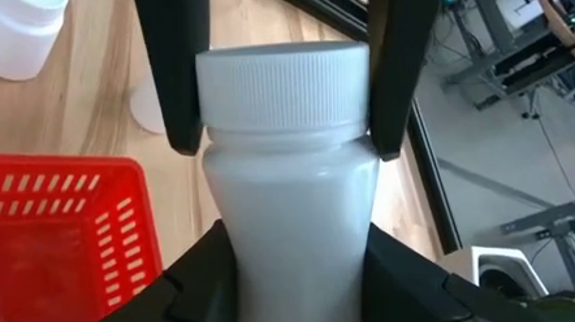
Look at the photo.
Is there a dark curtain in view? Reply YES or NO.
NO
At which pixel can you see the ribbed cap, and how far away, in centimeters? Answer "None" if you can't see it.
[233, 77], 7.2 cm
